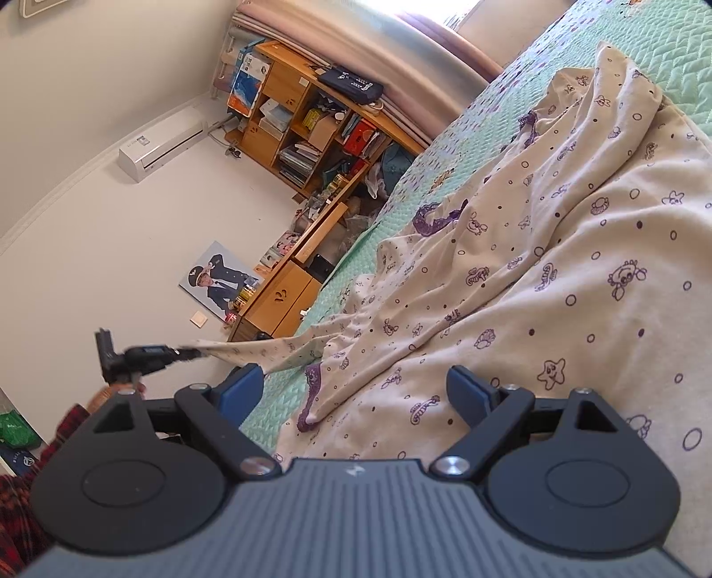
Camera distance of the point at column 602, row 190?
around 125 mm

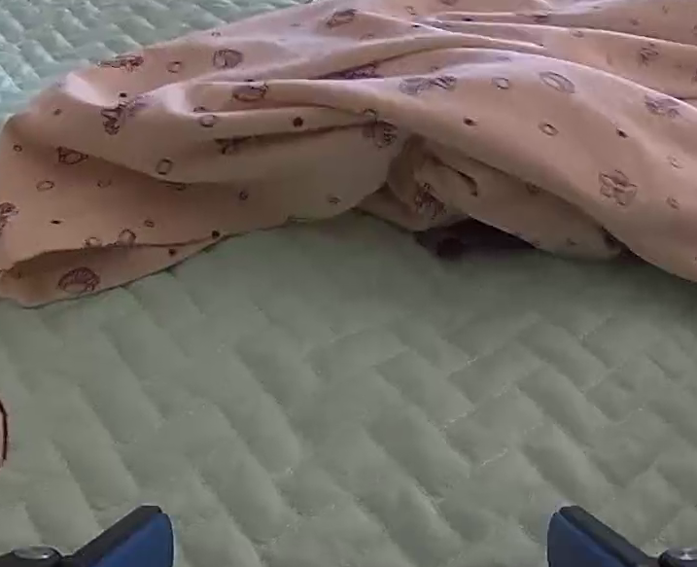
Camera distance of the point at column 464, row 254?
around 257 mm

